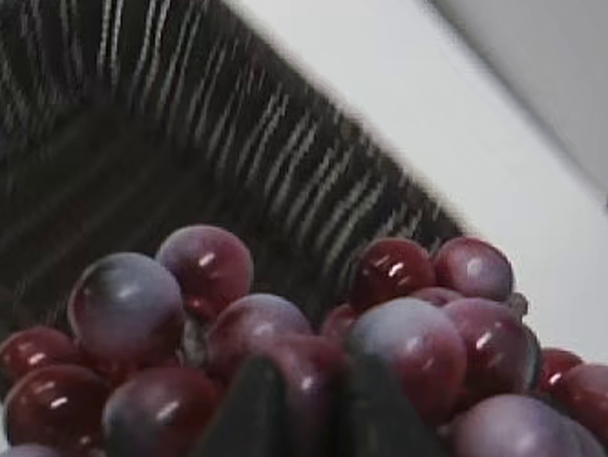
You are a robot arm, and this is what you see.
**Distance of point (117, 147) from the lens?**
Looks like 545 millimeters.

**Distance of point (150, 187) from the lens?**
Looks like 537 millimeters.

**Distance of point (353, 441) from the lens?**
Looks like 95 millimeters.

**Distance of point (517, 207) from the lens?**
Looks like 608 millimeters.

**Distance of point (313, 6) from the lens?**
Looks like 652 millimeters.

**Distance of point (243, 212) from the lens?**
Looks like 539 millimeters.

